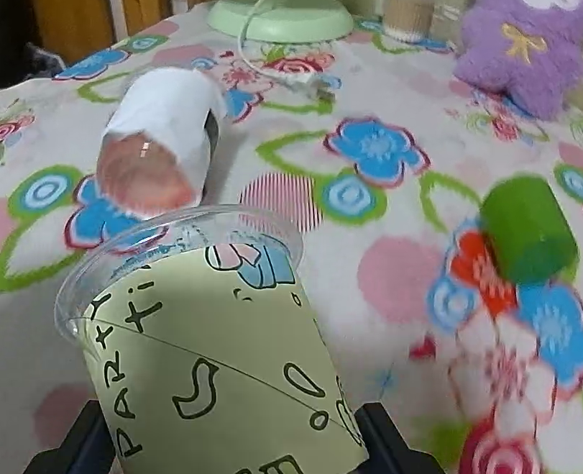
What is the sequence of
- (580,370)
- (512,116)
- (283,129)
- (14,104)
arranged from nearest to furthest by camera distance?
(580,370)
(283,129)
(14,104)
(512,116)

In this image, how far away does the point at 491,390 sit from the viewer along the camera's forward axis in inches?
7.64

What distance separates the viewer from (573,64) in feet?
1.156

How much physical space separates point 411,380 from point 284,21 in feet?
1.298

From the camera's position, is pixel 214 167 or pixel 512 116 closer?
pixel 214 167

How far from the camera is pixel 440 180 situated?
0.300 m

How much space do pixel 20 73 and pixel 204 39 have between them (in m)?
0.618

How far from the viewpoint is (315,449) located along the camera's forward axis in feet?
0.265

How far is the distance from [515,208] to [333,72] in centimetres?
23.7

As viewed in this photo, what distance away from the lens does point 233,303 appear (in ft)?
0.304

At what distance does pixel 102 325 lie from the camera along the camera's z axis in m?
0.093

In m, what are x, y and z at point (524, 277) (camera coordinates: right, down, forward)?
(0.138, 0.019, 0.235)

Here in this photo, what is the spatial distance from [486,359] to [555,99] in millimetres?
314

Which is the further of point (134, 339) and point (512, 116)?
point (512, 116)

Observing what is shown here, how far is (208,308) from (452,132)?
1.036 feet

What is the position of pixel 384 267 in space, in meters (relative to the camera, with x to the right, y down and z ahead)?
(0.052, 0.016, 0.241)

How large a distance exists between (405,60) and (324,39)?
0.090m

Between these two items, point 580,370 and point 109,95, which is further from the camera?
point 109,95

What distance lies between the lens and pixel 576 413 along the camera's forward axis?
0.187 metres

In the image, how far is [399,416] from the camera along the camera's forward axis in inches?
7.20

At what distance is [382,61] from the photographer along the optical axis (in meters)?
0.433

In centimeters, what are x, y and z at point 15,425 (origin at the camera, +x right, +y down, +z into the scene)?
(-12.6, 8.4, 16.1)

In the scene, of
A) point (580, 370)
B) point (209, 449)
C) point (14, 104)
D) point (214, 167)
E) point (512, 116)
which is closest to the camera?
point (209, 449)
